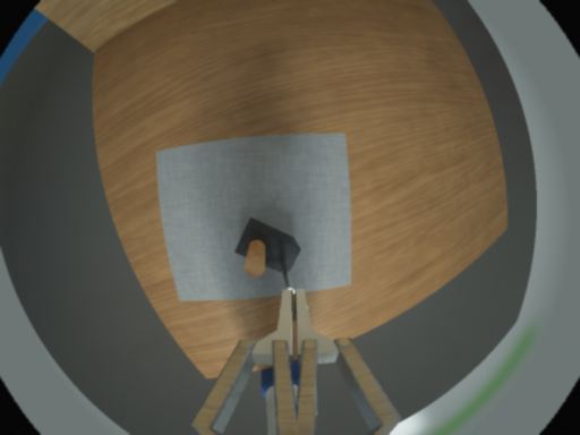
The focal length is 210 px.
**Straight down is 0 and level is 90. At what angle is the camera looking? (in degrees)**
11

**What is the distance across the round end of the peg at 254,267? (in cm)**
1.7

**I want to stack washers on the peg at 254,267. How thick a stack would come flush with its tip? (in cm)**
5.8

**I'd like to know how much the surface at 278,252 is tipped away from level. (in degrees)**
0

